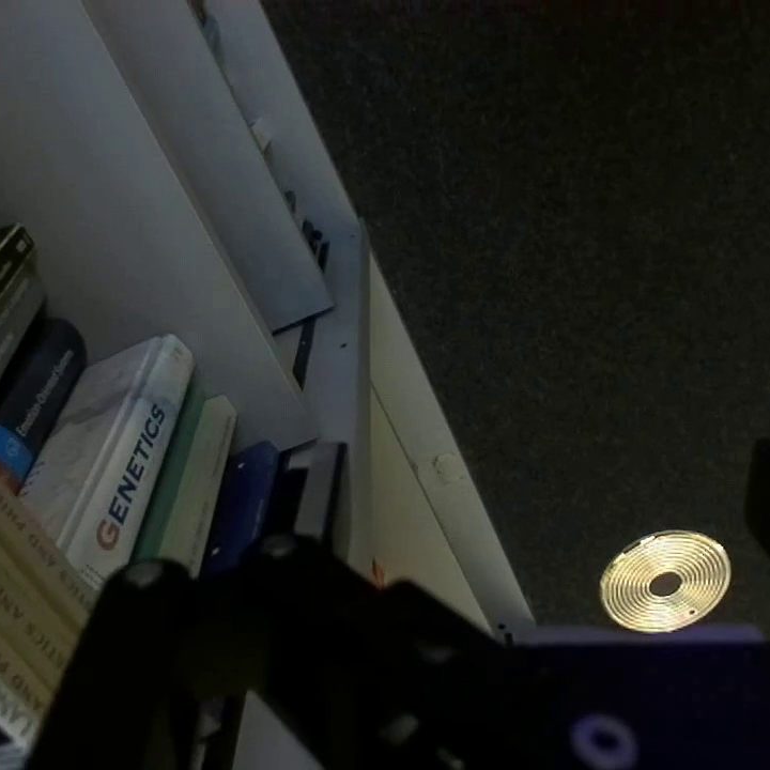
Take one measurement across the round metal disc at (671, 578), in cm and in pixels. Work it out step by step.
Physical span: about 31.3 cm
Edge pixels: (604, 605), (727, 556)
Apparent span = sqrt((727 - 604)^2 + (605 - 556)^2) = 132 px
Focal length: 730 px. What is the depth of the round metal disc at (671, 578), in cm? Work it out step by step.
Depth = focal length * physical span / apparent span = 730 * 31.3 / 132 = 173.1 cm
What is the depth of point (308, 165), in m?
1.226
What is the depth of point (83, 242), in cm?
54.5
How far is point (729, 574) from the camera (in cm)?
178.0
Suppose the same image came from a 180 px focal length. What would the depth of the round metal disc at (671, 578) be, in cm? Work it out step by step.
Depth = focal length * physical span / apparent span = 180 * 31.3 / 132 = 42.7 cm
